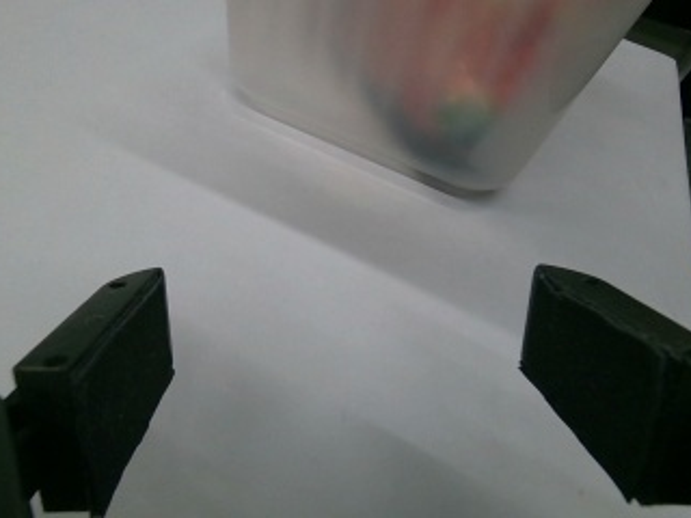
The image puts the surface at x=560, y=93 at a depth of 15.9 cm.
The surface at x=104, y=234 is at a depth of 14.3 cm.
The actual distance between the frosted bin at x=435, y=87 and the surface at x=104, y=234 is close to 12.0 cm.
